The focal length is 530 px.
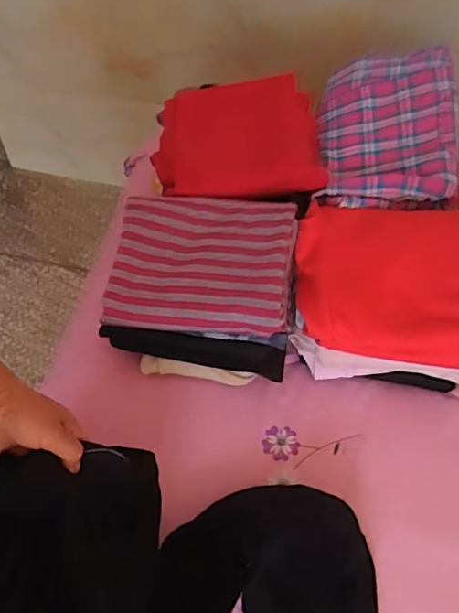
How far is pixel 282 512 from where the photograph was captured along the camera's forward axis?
0.58m

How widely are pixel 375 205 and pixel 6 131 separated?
115.4 cm

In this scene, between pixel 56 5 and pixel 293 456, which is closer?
pixel 293 456

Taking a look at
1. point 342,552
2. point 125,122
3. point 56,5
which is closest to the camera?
point 342,552

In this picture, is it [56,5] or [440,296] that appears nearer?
[440,296]

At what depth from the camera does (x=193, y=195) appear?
67.5 cm

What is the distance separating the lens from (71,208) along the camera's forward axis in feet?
4.99

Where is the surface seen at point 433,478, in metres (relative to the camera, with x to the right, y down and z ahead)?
(0.246, 0.206, 0.630)

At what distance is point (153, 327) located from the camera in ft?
2.03

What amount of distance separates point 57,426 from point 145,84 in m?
1.03

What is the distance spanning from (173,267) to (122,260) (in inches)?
2.41

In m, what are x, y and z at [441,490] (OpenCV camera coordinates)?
(0.251, 0.219, 0.621)

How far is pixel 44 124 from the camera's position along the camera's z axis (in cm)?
141.6

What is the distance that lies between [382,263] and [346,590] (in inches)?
14.34

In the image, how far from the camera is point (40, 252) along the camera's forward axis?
144.9 cm

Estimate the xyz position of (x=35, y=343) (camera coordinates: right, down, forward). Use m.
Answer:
(-0.472, 0.091, 1.288)

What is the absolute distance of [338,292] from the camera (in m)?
0.63

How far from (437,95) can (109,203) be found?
99.8cm

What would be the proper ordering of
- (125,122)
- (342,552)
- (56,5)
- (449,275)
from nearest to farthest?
(342,552) → (449,275) → (56,5) → (125,122)

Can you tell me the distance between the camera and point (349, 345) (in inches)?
24.52

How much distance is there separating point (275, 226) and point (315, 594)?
0.41 m

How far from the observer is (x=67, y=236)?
4.829 feet
